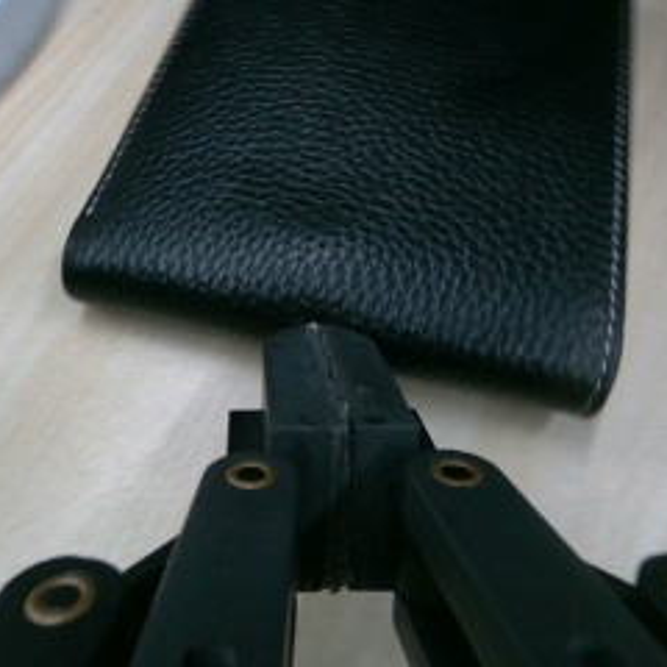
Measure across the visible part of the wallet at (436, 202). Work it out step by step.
Physical size ≈ 10.1 cm
Edges: (91, 193), (625, 207)
Size in pixels = √((625 − 91)² + (207 − 193)²) = 534 px
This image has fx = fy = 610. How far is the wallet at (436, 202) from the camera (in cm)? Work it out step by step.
Depth = focal length × physical size / size in pixels = 610 × 10.1 / 534 = 11.5 cm
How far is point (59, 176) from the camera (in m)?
0.137
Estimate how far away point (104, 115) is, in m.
0.144
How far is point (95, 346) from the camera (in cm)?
12.0
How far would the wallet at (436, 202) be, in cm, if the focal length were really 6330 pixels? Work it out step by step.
Depth = focal length × physical size / size in pixels = 6330 × 10.1 / 534 = 119.7 cm
